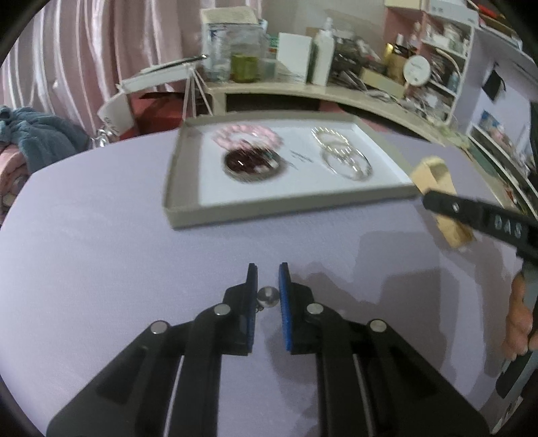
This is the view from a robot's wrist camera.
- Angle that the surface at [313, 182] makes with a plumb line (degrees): 88°
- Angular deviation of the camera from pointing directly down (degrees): 41°
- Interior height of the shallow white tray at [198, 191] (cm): 2.4cm
